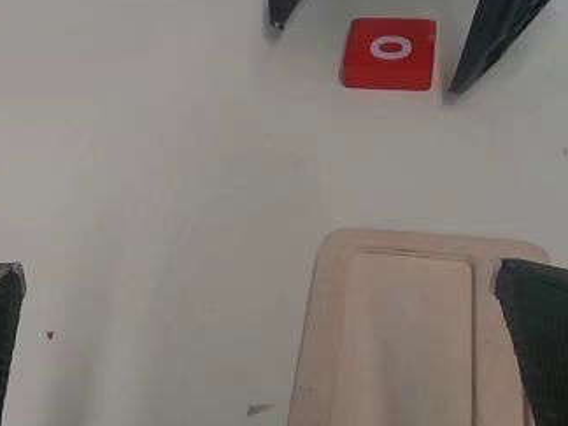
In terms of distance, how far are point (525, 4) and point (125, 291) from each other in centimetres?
15.1

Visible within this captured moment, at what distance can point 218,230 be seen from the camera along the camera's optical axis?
0.22 meters

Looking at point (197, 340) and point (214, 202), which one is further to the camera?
point (214, 202)

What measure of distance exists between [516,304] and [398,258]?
0.10m

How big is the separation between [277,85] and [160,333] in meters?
0.11

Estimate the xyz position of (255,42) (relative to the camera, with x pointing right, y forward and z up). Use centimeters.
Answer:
(-1.2, 27.8, 6.8)

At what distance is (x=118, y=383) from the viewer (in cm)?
18.3

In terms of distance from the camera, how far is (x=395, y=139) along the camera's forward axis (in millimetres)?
236

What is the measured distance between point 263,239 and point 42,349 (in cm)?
7.3

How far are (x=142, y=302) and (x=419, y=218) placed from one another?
0.283 ft

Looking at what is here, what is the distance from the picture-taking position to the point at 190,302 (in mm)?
199

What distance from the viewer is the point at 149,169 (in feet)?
0.78

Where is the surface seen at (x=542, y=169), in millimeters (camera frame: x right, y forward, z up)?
(79, 221, 13)

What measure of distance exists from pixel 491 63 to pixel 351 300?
98mm

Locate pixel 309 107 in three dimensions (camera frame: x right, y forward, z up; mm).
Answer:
(9, 250, 38)

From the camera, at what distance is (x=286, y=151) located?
237 millimetres

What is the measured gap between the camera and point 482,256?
198 mm

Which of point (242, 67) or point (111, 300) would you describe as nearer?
point (111, 300)

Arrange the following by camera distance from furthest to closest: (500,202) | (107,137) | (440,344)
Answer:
1. (107,137)
2. (500,202)
3. (440,344)

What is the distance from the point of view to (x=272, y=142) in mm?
240

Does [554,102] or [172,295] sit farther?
[554,102]

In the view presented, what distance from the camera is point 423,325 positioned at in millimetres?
184

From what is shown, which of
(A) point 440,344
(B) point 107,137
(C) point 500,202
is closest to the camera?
(A) point 440,344
